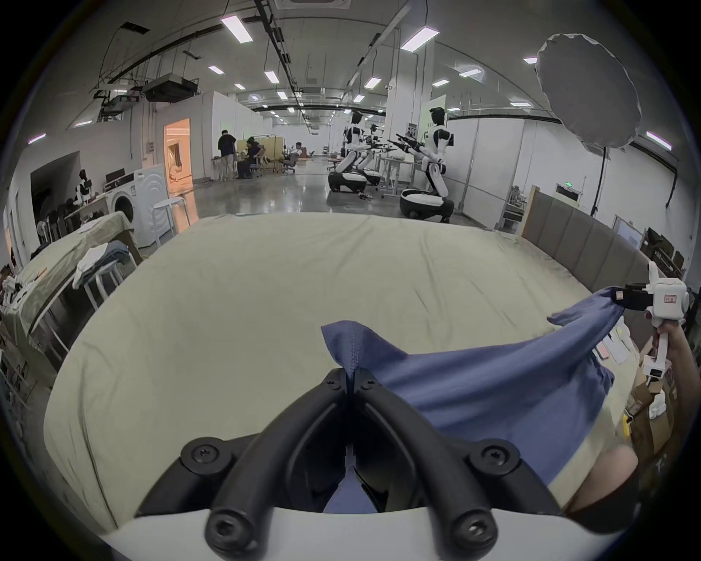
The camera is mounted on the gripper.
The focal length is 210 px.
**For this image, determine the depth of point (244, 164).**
It's 5.23 metres away.

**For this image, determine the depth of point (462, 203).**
It's 3.24 metres away.

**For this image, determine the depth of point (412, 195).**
It's 2.52 metres away.

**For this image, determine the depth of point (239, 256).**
It's 0.55 metres away.

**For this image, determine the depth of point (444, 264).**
It's 0.61 metres away.

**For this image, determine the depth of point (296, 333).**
It's 0.34 metres away.

